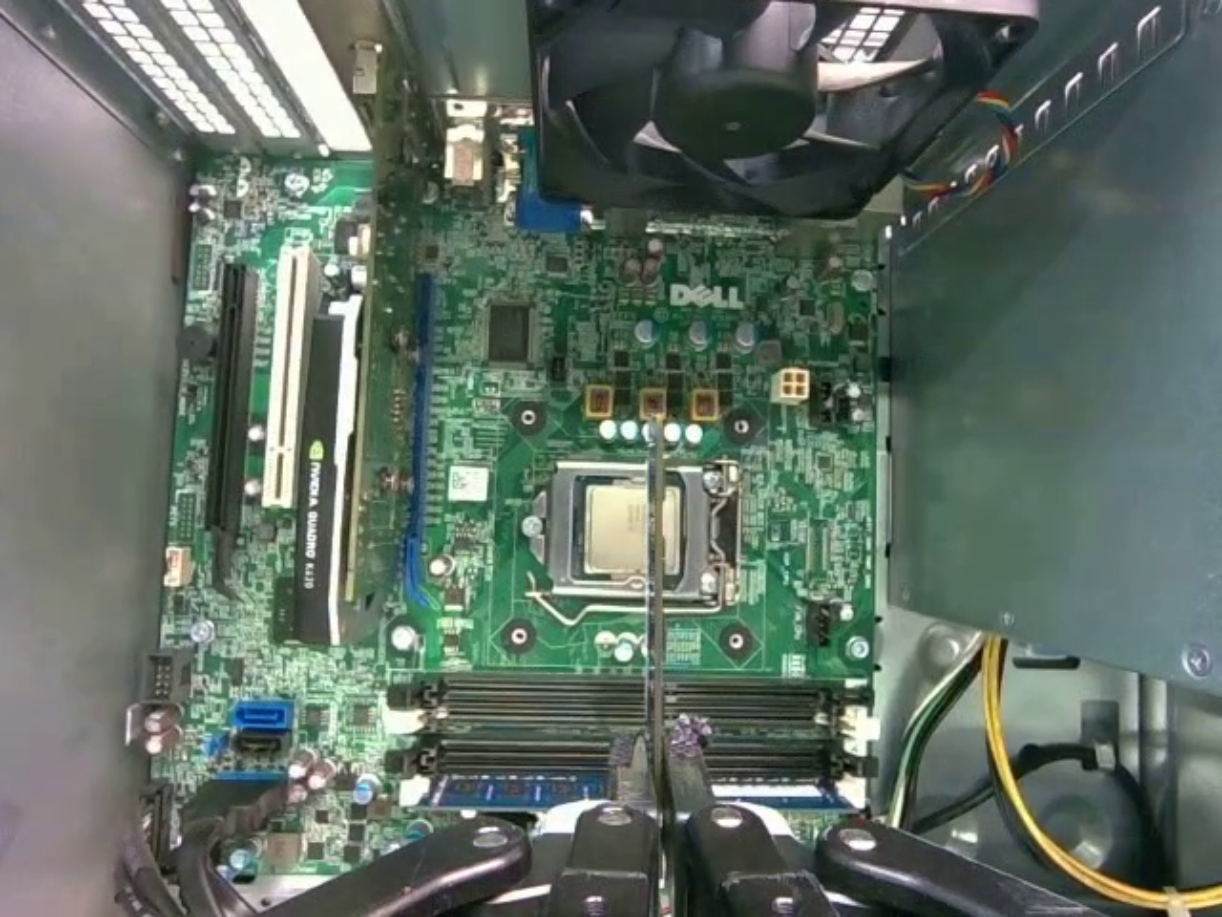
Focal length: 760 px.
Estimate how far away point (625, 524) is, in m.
0.26
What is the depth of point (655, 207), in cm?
22.2
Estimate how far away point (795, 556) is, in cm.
26.7
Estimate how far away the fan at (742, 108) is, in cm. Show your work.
True span ~ 9.5 cm
Opposite edges: (537, 108), (961, 108)
Span in pixels = 961 - 537 = 424 px
Depth = focal length * true span / span in pixels = 760 * 9.5 / 424 = 17.0 cm
